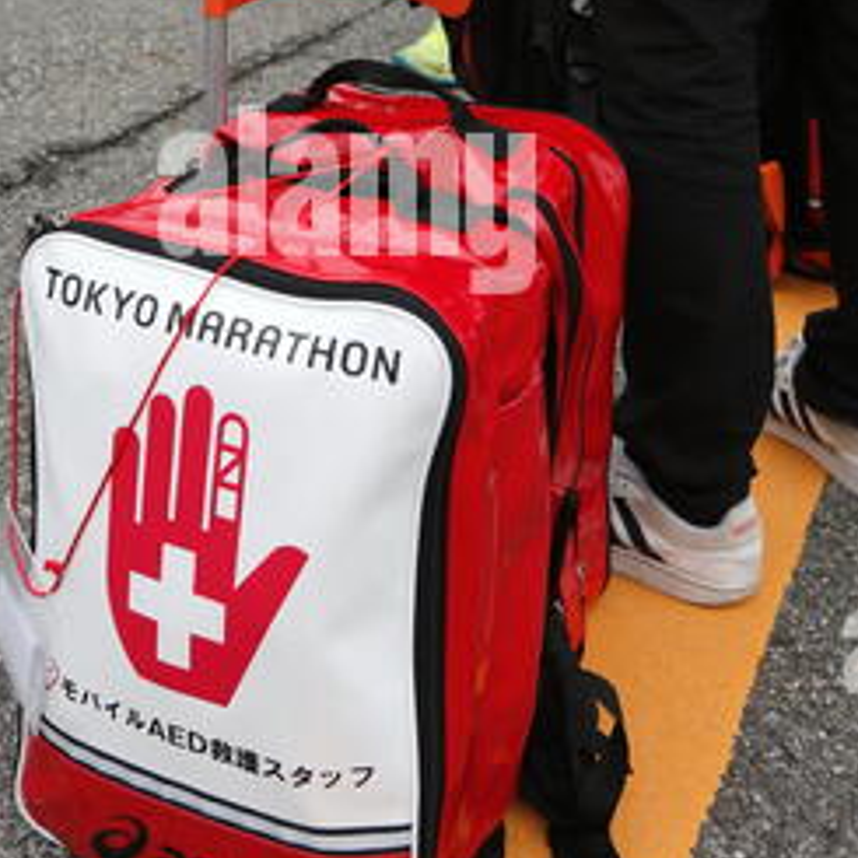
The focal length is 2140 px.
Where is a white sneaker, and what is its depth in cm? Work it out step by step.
Position in the image: (681, 544)
Opposite edges: (611, 506), (758, 583)
Size in the image = √((758 − 611)² + (583 − 506)²) = 166 px
Physical size ≈ 14.0 cm
Distance from the camera = focal length × physical size ÷ size in the image = 2140 × 14.0 ÷ 166 = 180.5 cm
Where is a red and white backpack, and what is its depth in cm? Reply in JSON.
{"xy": [327, 527], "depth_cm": 139.2}
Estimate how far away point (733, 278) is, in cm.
166.8
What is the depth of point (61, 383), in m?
1.466
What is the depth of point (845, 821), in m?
1.591
